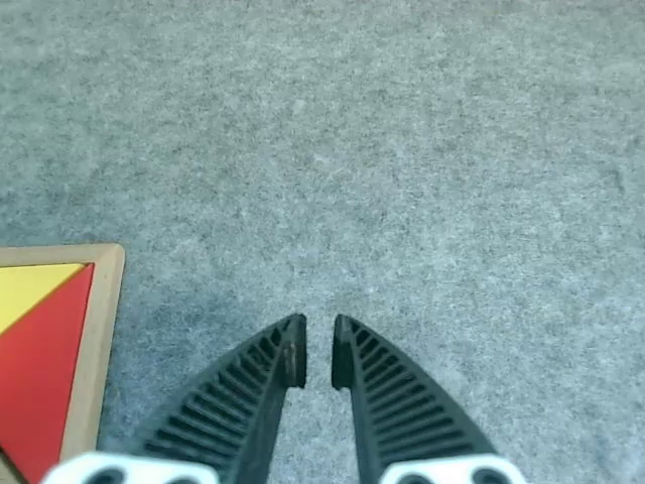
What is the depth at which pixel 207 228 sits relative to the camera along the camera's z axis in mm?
223

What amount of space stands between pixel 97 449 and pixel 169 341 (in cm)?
4.8

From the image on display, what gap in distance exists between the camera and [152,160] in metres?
0.24

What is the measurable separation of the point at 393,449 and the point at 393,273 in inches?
5.24

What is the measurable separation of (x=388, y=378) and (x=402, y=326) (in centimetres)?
10.1

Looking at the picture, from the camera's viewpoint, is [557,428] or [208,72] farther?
[208,72]

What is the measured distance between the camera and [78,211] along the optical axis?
22.6 centimetres

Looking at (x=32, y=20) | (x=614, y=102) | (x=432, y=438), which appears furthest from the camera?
(x=32, y=20)

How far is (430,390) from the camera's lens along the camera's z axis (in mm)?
98

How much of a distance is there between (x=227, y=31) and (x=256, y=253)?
0.503 feet

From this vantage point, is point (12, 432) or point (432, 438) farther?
point (12, 432)

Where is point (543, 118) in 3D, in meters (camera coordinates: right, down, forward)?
(0.117, -0.069, 0.254)

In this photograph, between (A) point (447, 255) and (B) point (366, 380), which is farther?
(A) point (447, 255)

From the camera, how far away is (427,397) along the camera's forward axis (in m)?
0.10

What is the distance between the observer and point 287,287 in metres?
0.21

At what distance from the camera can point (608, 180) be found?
0.24 metres

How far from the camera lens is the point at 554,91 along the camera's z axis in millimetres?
263

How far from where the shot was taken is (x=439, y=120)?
254 millimetres

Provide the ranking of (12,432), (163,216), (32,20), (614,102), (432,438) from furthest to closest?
(32,20) → (614,102) → (163,216) → (12,432) → (432,438)

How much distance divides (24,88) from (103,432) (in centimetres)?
20.1

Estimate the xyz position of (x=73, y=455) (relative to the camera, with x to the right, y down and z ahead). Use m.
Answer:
(-0.099, 0.081, 0.173)

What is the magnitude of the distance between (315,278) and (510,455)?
10.8 cm

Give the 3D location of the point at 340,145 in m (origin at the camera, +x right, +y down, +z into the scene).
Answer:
(0.003, -0.052, 0.246)
